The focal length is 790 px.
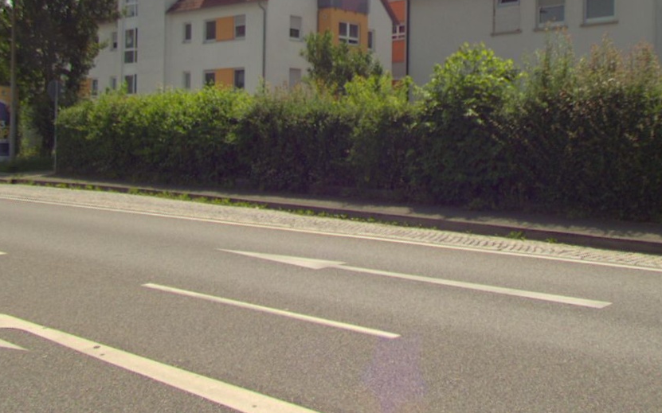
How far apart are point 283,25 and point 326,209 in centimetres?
2942

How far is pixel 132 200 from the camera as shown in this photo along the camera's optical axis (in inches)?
709

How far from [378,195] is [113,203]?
5568 millimetres

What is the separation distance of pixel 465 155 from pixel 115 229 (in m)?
5.70

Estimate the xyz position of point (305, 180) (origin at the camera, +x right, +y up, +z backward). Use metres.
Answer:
(-0.54, 0.56, -16.96)

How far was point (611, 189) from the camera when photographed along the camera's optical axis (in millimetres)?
11265

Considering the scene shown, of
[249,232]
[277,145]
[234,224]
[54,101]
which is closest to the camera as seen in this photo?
[249,232]

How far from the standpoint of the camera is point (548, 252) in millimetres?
9613

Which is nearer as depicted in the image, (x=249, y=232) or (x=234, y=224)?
(x=249, y=232)

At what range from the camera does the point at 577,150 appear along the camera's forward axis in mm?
11429

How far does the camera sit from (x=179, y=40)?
150ft

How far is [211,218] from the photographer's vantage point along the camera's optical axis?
1353cm

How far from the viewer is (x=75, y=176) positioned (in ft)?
81.9

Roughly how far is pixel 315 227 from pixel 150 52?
37.4 metres

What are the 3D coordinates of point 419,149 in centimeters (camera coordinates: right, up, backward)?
(162, 102, -1450)

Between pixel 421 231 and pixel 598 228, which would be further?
pixel 421 231

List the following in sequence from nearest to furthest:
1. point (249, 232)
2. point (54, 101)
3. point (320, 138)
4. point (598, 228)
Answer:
point (598, 228)
point (249, 232)
point (320, 138)
point (54, 101)

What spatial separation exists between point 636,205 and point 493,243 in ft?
7.18

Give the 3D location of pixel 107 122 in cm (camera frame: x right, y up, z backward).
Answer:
(-650, 237, -2302)

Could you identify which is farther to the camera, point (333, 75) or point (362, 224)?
point (333, 75)

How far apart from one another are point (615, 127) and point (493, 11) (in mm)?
19041

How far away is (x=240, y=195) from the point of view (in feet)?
57.1

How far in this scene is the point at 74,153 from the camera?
24.6 m
